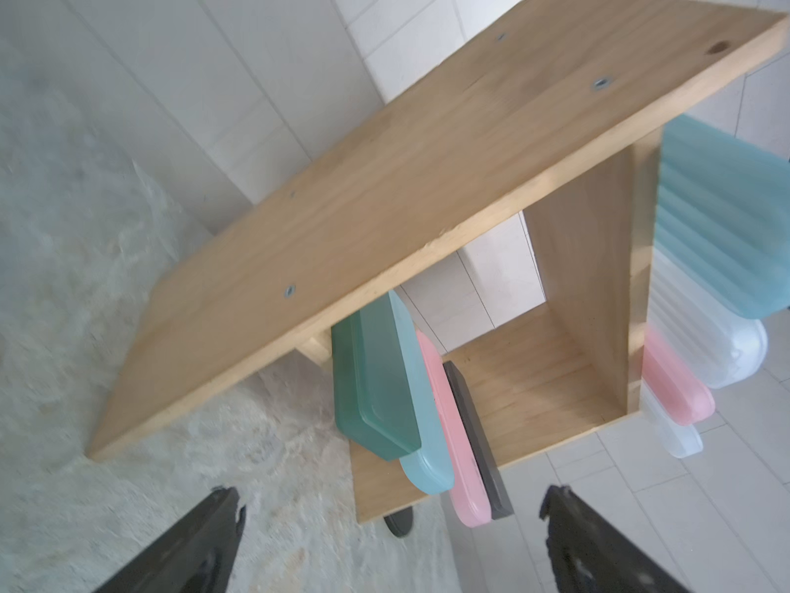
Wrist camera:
The sideways and vertical offset from the gripper's axis to the light blue pencil case at (754, 219) is 16 cm to the right and 6 cm up.
In this image, the depth of the light blue pencil case at (754, 219) is roughly 14 cm.
